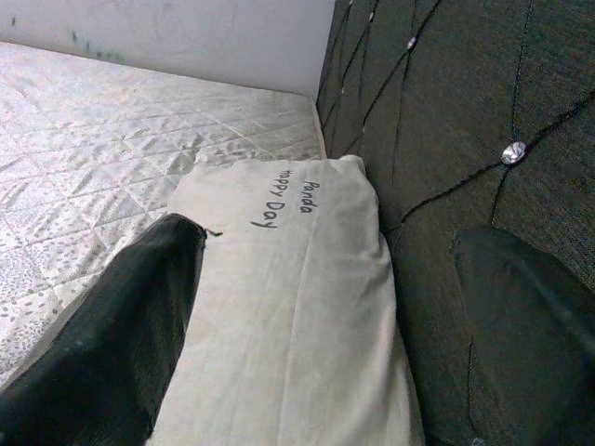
Relative to the camera, the point at (182, 157) sits at a depth of 879 mm.
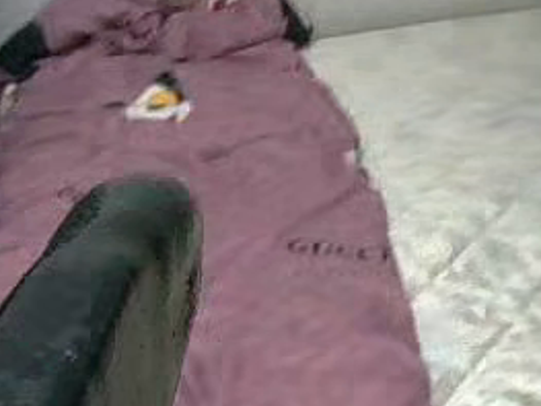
Relative to the camera, the point at (243, 223) sits at a depth of 875 mm.
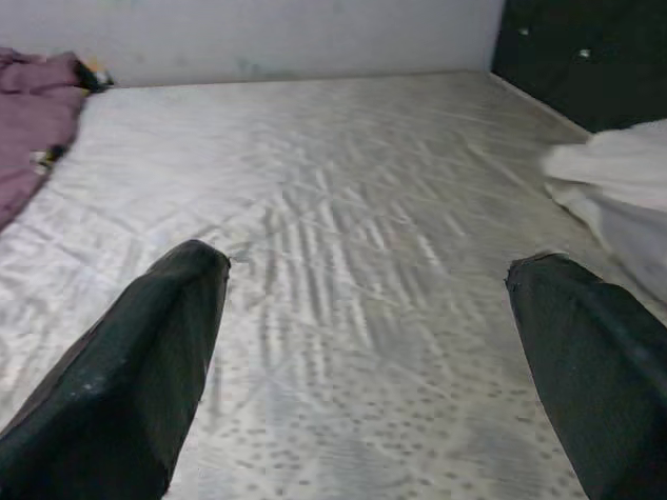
Relative to the camera, the point at (444, 352) sits at a depth of 558 mm.
